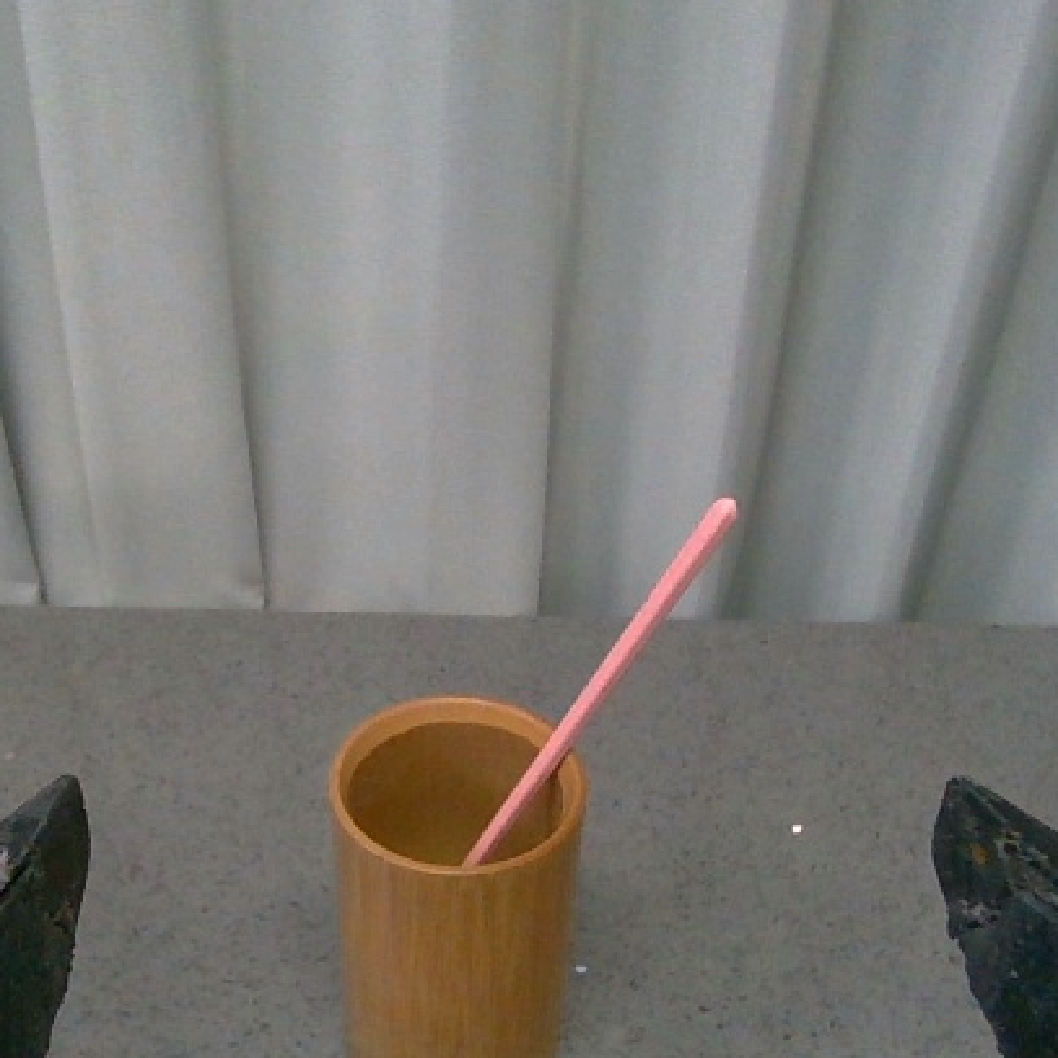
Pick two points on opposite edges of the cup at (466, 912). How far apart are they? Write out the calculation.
Physical span ~ 7.3 cm
Edge pixels: (340, 912), (571, 912)
Span in pixels = 571 - 340 = 231 px
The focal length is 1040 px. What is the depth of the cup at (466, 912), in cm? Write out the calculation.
Depth = focal length * physical span / span in pixels = 1040 * 7.3 / 231 = 32.9 cm
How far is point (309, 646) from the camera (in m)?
0.607
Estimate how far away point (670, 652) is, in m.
0.606
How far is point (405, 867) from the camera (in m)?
0.299
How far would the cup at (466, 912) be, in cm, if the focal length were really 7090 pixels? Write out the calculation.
Depth = focal length * physical span / span in pixels = 7090 * 7.3 / 231 = 224.1 cm
